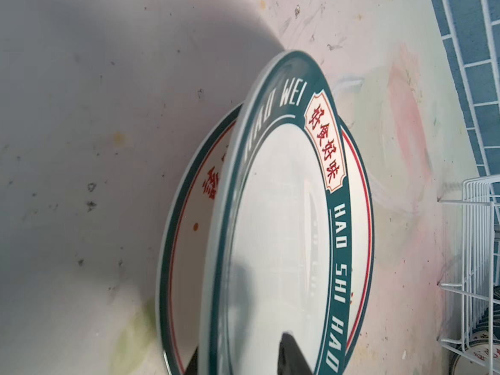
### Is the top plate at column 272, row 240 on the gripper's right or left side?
right

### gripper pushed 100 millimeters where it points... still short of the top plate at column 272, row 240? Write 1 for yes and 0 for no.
0

